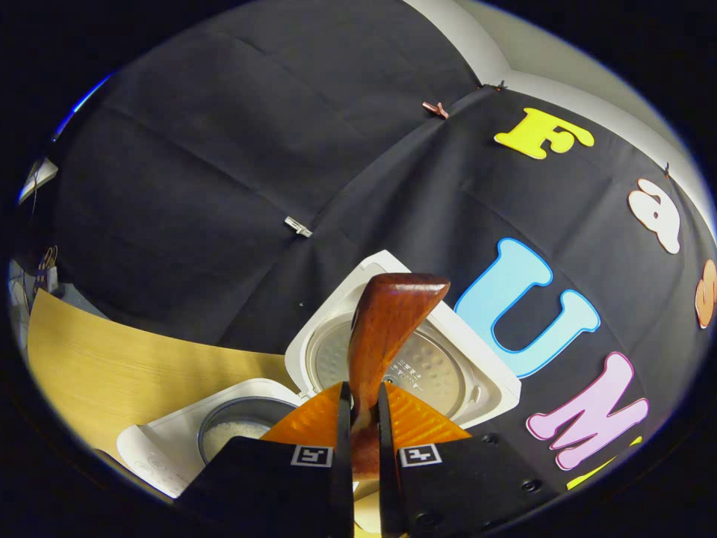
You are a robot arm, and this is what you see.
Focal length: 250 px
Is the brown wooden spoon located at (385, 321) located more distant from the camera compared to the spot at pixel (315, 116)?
nope

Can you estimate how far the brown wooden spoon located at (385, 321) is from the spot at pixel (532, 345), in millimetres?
548 mm or so.

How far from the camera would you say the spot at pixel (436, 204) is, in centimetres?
It's roughly 67.5 cm from the lens.

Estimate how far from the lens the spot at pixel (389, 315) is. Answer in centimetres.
I'd say 9.3 cm.

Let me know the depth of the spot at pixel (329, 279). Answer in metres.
Looks like 0.792 m.

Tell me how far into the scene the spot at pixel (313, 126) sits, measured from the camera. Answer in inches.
I'd estimate 29.5 in.

